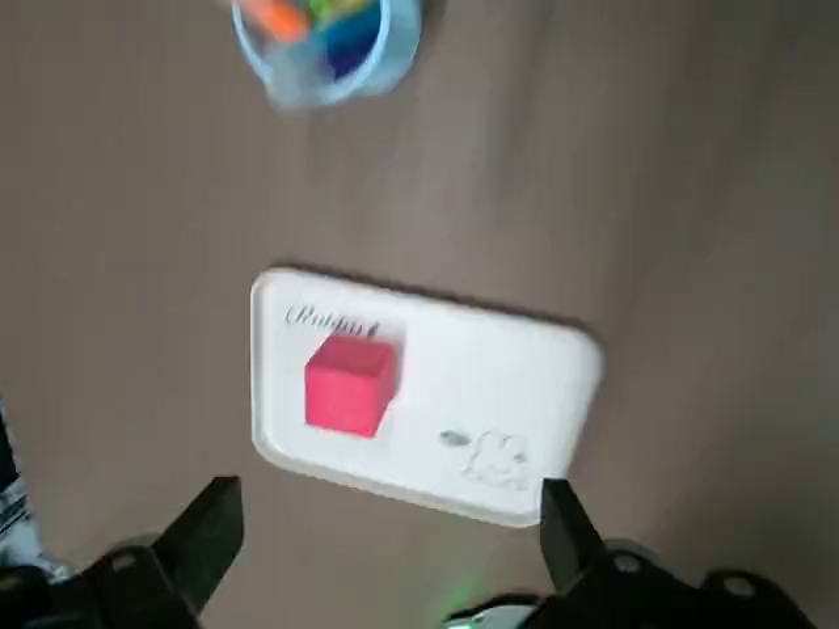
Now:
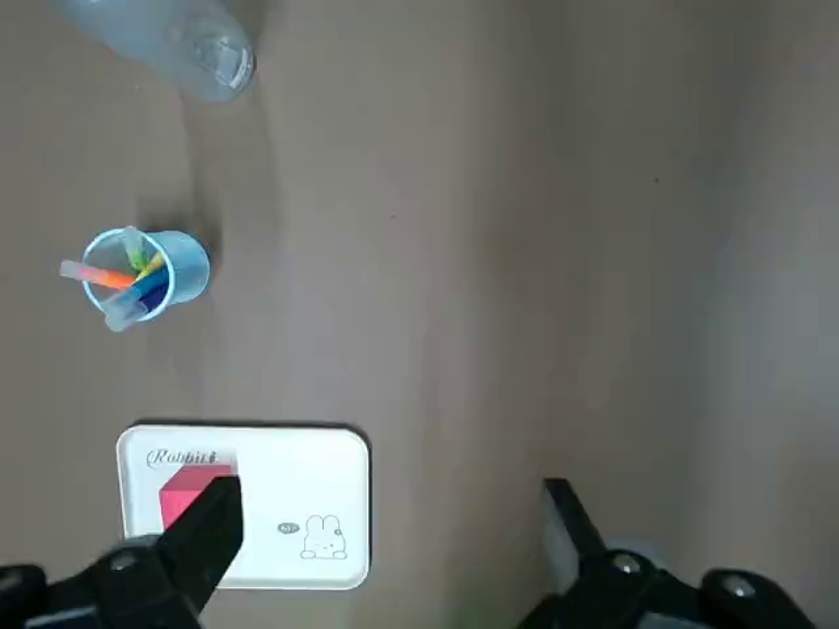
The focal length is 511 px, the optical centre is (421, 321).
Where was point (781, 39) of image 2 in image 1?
out of view
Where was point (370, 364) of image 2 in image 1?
[639, 240]
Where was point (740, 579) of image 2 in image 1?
on the gripper
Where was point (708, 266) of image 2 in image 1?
out of view
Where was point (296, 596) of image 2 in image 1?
[445, 516]
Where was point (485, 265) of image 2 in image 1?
out of view
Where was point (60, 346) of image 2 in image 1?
[189, 138]
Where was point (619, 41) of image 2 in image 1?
out of view
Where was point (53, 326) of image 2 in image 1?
[180, 106]
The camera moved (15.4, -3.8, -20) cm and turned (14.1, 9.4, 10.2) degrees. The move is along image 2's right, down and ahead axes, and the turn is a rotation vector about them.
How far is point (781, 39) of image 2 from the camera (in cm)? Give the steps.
In image 1: out of view, so can't triangulate
Depth by eye ≈ 54.5 cm
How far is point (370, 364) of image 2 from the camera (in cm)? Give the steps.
In image 1: (639, 240)
Lens distortion: small
With the camera's turn undone = (639, 240) rotated by (-14.1, -9.4, -10.2) degrees = (538, 339)
Parallax in x = 538 - 370 = 168 px
Pixels from centre = 538 - 421 = 117 px
Depth = (focal length * move right - pixels from centre * move ahead) / parallax = (511 * 15.4 - 117 * (-20)) / 168 = (7869.4 - (-2340)) / 168 = 10209.4 / 168 = 60.8 cm
